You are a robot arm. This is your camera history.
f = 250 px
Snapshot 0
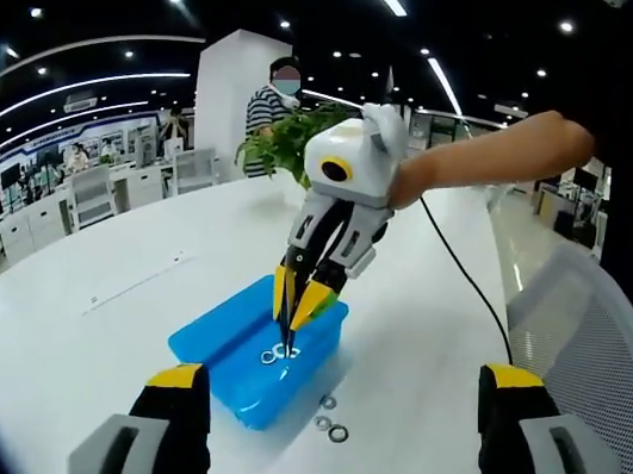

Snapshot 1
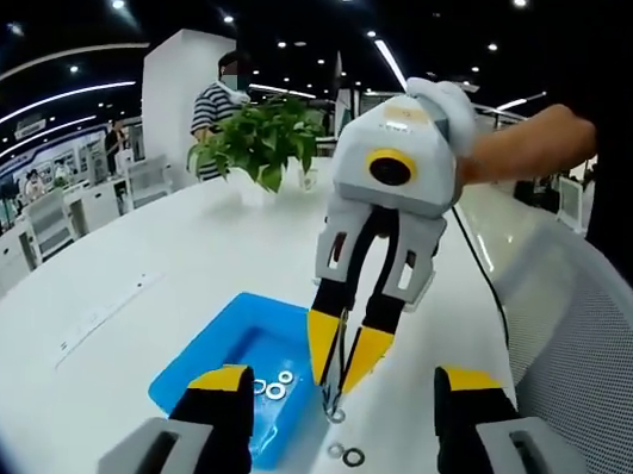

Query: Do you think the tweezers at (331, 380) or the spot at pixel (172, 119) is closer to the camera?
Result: The tweezers at (331, 380).
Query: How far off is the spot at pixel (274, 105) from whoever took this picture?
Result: 67.3 cm.
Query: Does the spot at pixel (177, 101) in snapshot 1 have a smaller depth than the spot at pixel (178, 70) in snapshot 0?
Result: Yes.
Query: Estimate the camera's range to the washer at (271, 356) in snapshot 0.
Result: 25.9 cm.
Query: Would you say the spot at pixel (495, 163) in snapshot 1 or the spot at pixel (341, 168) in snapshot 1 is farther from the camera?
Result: The spot at pixel (495, 163) in snapshot 1.
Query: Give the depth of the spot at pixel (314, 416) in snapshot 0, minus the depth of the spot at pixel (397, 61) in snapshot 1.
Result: -373.4 cm.
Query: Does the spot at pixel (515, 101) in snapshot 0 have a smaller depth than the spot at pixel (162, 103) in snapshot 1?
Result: No.
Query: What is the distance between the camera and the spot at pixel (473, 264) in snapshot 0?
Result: 48.1 cm.
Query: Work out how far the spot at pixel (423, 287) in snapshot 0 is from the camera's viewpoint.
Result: 40.1 cm.
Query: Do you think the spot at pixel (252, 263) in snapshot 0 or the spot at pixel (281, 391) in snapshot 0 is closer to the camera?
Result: The spot at pixel (281, 391) in snapshot 0.
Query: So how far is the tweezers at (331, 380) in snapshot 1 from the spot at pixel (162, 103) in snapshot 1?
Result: 361.4 cm.
